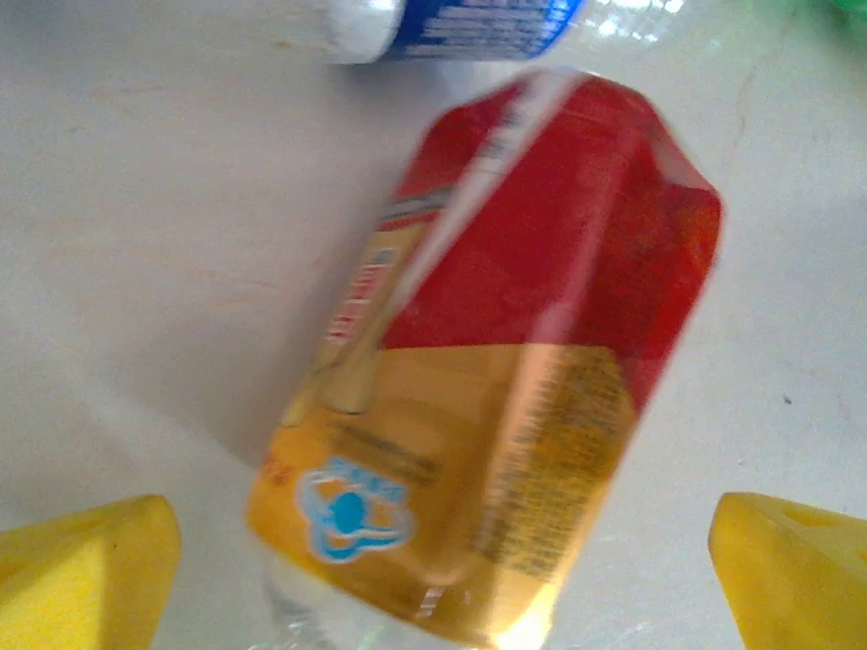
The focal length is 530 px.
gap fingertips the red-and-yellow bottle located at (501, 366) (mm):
34
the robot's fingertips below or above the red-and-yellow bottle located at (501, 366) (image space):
below
